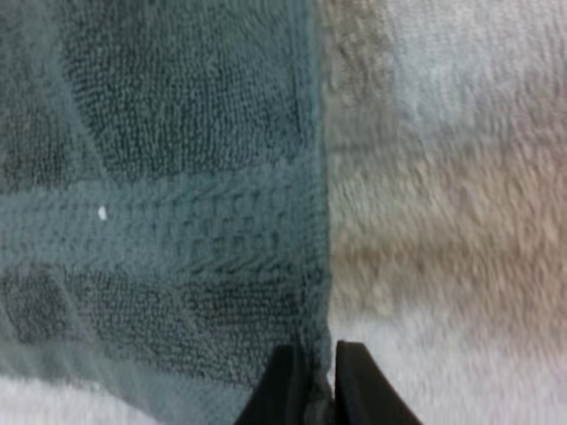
The z-distance from the camera to point column 80, row 238 is 6.5 inches.
In this image, the depth of point column 129, row 129 is roughly 5.9 inches.
The vector from point column 305, row 120 to point column 129, row 129 has a length of 2.0 inches.
